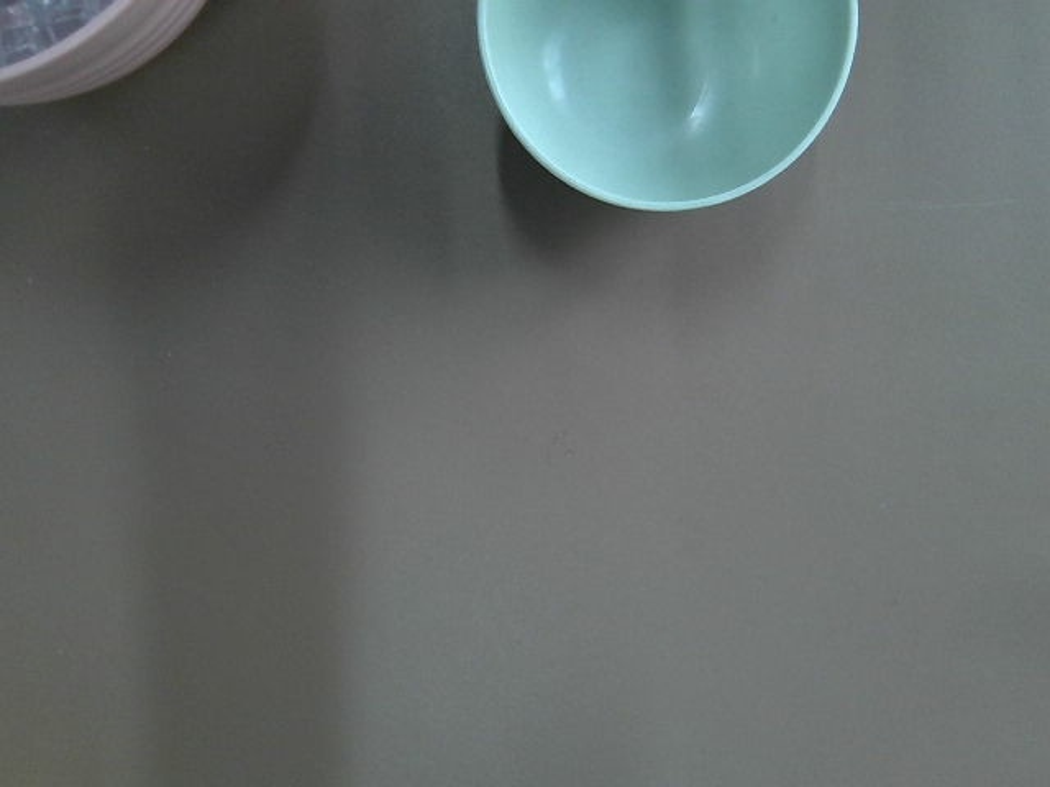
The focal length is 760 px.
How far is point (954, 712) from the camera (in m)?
0.355
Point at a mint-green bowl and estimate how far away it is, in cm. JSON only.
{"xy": [661, 105], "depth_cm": 32.2}
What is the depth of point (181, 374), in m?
0.331
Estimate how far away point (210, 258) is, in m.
0.327
